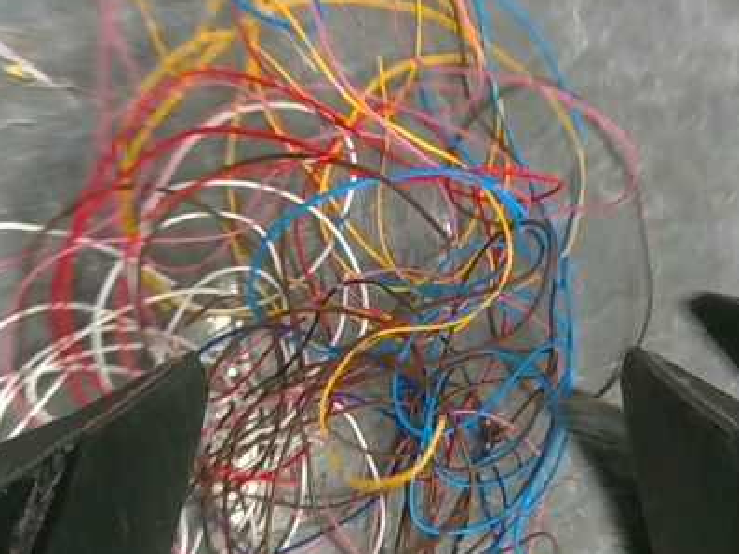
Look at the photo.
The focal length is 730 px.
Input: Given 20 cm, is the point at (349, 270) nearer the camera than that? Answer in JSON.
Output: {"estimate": false}
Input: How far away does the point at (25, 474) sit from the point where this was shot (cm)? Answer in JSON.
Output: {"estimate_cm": 8.9}
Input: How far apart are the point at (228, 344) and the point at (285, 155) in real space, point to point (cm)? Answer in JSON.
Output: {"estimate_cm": 7.4}
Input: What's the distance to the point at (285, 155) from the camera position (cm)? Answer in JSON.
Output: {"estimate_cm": 27.8}
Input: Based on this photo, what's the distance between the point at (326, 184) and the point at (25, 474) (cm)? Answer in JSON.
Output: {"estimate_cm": 21.2}
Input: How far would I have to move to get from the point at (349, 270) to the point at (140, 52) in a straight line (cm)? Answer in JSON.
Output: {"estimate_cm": 11.0}
